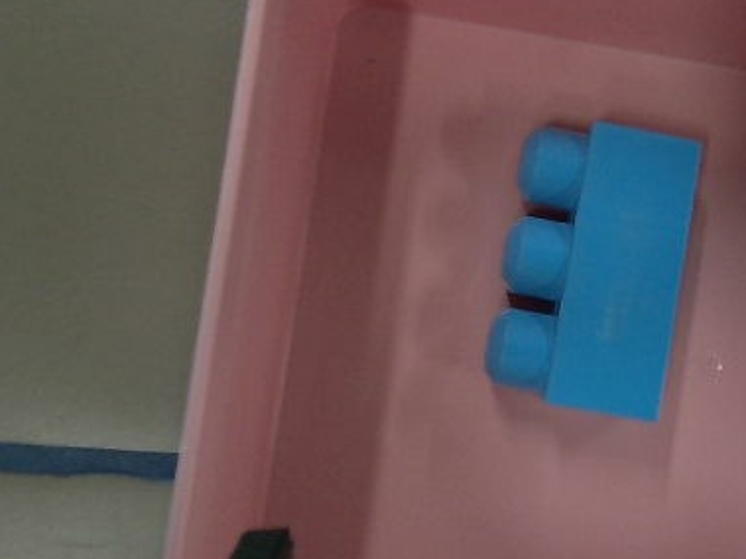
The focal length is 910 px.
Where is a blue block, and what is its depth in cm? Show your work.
Pixel: (609, 268)
Edges: (568, 406), (619, 127)
Apparent span = √((619 - 568)² + (406 - 127)²) = 284 px
Real span ≈ 10.3 cm
Depth = focal length × real span / apparent span = 910 × 10.3 / 284 = 33.0 cm
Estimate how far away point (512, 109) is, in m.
0.370
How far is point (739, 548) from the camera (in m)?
0.371
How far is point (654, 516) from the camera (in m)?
0.366
